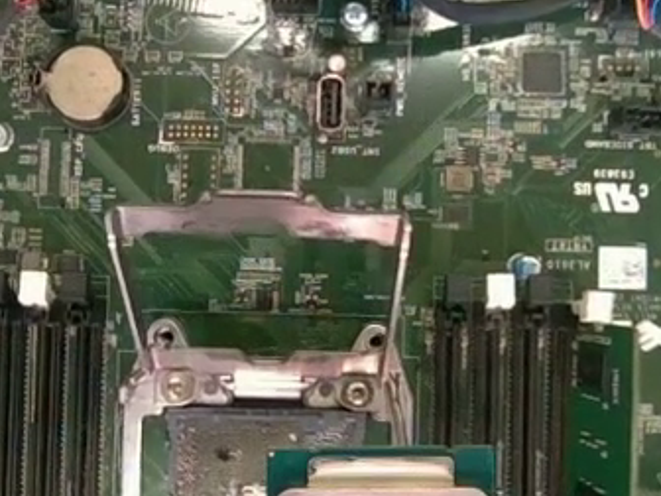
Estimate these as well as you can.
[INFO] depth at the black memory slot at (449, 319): 20.5 cm
